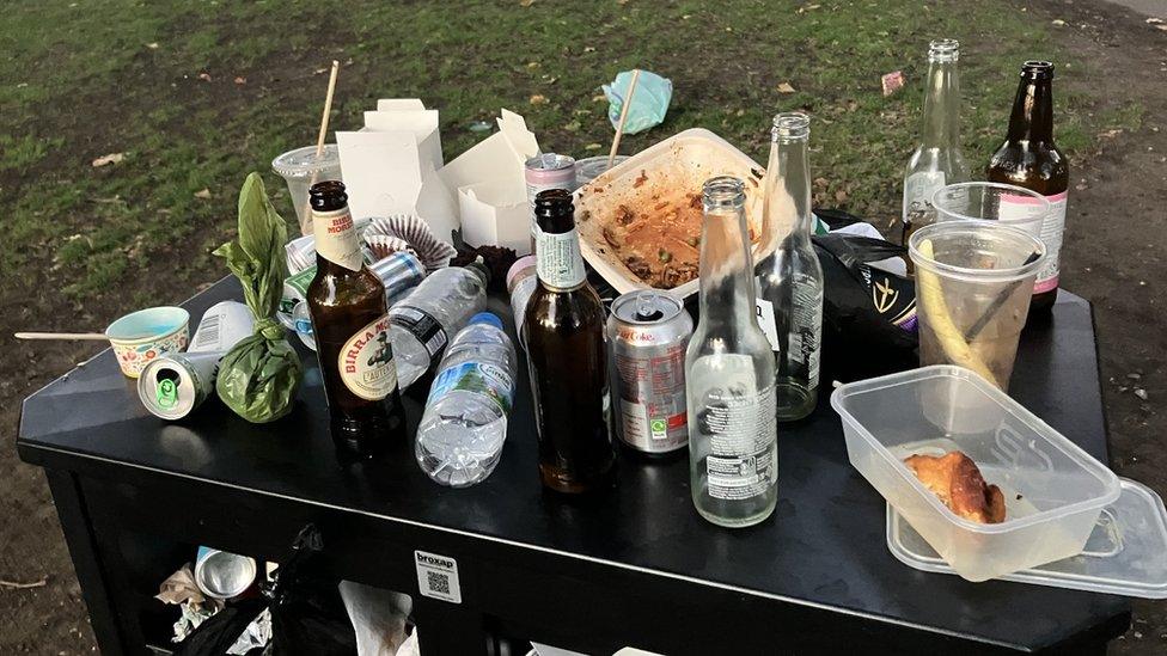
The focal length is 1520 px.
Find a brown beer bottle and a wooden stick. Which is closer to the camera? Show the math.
Brown beer bottle: at (568, 356), depth ~ 104.5 cm
Wooden stick: at (321, 143), depth ~ 141.3 cm
Depths: 104.5 < 141.3
Answer: brown beer bottle
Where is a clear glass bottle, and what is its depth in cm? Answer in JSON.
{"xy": [731, 375], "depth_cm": 101.0}
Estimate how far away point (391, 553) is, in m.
1.113
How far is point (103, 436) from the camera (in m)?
1.207
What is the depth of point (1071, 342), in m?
1.233
